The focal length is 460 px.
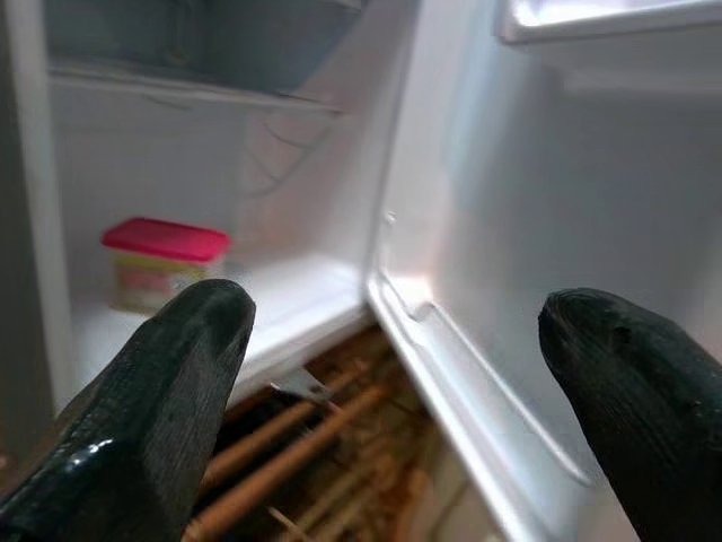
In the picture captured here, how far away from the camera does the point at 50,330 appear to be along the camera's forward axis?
0.729 ft

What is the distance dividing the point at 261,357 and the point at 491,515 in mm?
220

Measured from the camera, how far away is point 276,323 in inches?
17.06

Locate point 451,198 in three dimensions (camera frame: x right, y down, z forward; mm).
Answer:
(77, -57, 395)

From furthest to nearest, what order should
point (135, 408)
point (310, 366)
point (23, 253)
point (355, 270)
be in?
point (355, 270) > point (310, 366) > point (23, 253) > point (135, 408)

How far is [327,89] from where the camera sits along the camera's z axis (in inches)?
20.04

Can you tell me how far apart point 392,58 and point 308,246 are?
23.8 centimetres

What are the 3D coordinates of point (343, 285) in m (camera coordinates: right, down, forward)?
(-0.022, 0.024, 0.528)

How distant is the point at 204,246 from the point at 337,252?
19.7cm

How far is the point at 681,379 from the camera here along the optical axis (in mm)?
65

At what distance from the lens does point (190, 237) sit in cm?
39.2

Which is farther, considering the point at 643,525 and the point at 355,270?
the point at 355,270

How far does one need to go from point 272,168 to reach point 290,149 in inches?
1.37

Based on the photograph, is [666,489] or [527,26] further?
[527,26]

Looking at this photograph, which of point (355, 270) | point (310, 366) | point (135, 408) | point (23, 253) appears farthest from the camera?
point (355, 270)

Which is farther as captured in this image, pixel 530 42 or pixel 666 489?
pixel 530 42

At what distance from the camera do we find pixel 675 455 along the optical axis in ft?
0.216

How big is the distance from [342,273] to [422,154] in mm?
203

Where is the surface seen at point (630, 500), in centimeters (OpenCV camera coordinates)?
(4.2, 3.7, 7.2)

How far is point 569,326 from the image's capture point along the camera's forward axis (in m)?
0.088

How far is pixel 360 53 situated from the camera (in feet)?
1.565

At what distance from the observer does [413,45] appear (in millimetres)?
442

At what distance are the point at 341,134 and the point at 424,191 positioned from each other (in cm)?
16.1
